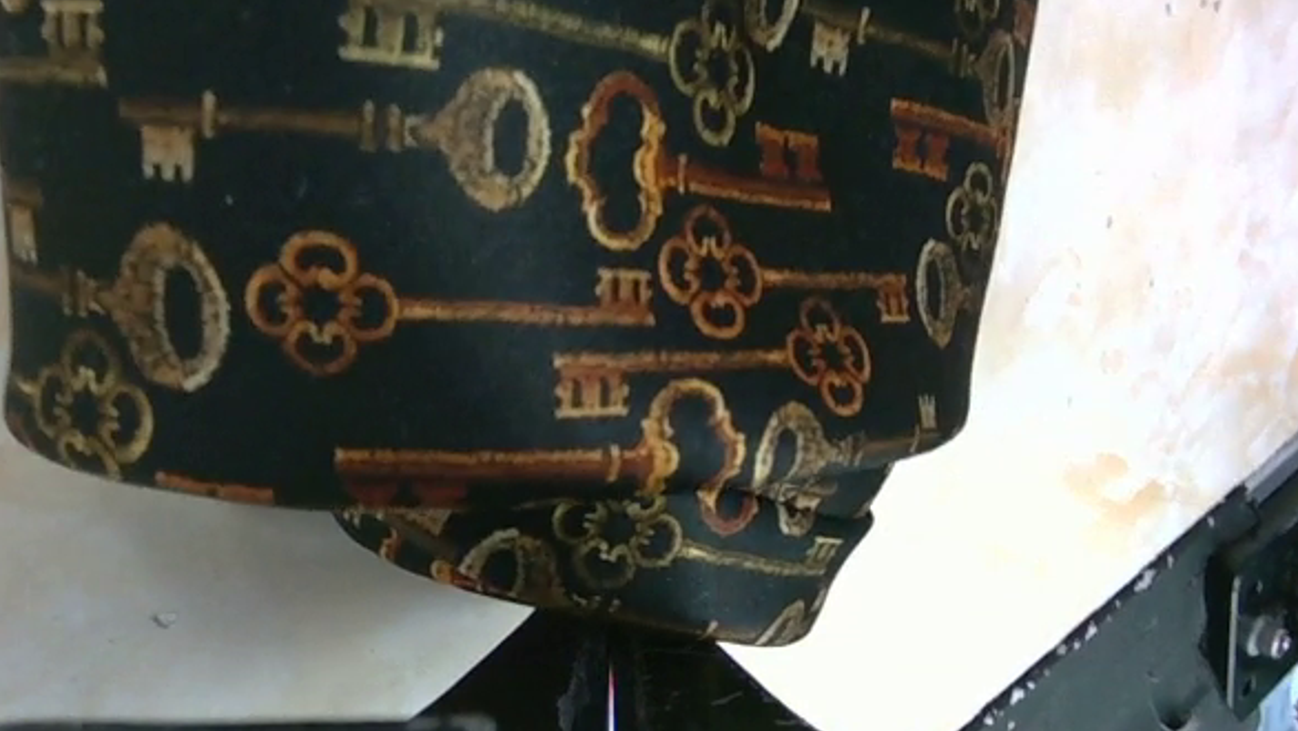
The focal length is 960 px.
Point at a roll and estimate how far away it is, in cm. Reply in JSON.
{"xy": [499, 235], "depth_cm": 7.8}
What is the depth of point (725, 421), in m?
0.092
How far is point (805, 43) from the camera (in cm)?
8.9
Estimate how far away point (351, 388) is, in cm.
7.7
